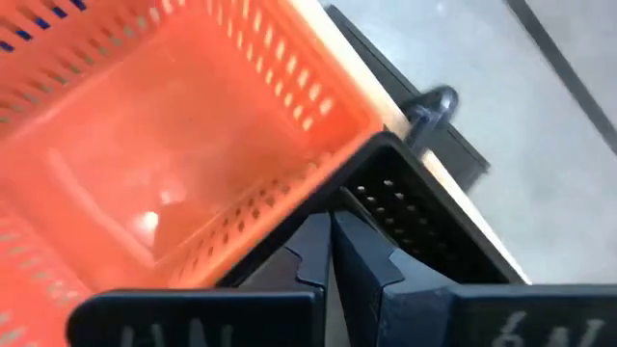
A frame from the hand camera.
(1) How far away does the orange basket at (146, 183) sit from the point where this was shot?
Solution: approximately 211 millimeters
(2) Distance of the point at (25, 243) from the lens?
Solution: approximately 192 millimeters
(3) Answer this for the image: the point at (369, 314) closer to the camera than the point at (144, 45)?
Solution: yep
